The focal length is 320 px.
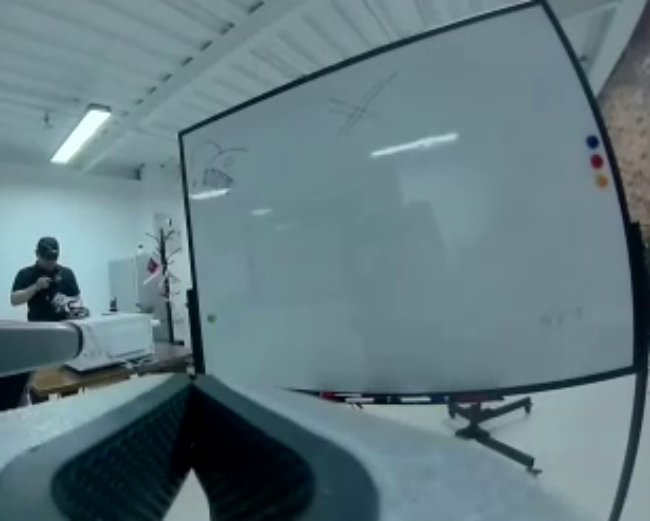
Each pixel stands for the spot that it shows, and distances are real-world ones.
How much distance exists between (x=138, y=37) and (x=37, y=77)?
38.11 inches

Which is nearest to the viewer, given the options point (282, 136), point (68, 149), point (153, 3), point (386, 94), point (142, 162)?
point (386, 94)

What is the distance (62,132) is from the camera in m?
2.409

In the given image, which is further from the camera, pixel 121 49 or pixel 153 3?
pixel 121 49

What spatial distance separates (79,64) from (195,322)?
88.93 inches

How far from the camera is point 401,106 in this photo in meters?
0.800

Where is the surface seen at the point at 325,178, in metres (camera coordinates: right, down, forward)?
(0.006, -0.215, 0.864)

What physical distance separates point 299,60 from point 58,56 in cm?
201.5

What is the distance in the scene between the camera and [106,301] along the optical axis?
328.6cm

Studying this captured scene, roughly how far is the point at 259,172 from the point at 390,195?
376 mm

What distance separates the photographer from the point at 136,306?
3.080 metres

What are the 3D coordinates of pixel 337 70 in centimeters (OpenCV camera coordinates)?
(6.5, -51.8, 83.5)

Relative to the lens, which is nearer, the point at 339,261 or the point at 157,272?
the point at 339,261

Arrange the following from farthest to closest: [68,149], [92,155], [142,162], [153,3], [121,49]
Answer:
[142,162], [92,155], [68,149], [121,49], [153,3]

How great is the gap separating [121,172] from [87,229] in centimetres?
99.8

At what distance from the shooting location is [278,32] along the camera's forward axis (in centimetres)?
209.0

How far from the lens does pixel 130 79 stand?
2036 mm

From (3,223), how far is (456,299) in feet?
12.778

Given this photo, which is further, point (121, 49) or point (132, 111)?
point (132, 111)

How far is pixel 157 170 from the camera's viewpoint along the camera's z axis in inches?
161.38

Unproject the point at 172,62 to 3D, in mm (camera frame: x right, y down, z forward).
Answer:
(-1104, -1584, 2034)

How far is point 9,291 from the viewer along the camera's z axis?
2.253 m

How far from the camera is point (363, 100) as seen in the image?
82.3cm
